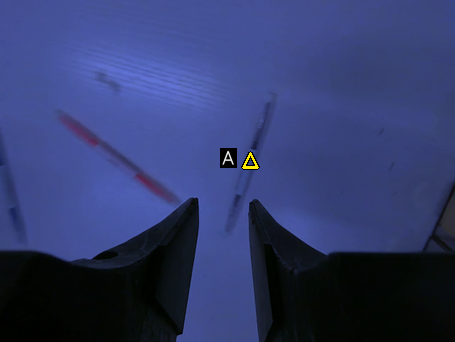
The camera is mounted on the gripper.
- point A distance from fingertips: 12.9 cm
